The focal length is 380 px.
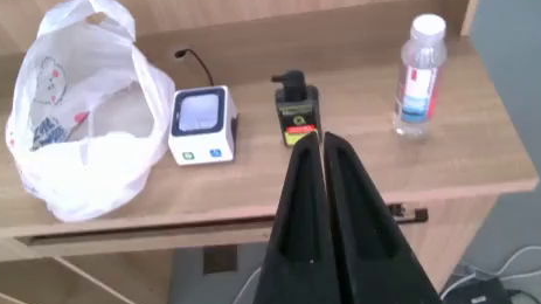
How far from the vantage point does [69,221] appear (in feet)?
1.82

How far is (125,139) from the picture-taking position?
1.786ft

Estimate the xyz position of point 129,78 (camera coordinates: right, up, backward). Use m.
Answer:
(-0.247, 0.128, -0.681)

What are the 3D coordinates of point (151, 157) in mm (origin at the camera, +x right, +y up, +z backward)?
(-172, -8, -561)

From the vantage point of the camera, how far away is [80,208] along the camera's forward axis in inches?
21.62

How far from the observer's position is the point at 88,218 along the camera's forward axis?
0.56 meters

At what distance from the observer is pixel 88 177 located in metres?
0.53

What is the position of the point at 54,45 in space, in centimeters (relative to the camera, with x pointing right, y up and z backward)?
(-34.7, 17.2, -62.9)

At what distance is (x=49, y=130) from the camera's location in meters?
0.64

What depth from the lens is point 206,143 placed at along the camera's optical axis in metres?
0.56

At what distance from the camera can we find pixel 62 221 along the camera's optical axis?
21.93 inches

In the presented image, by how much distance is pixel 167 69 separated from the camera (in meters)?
0.73
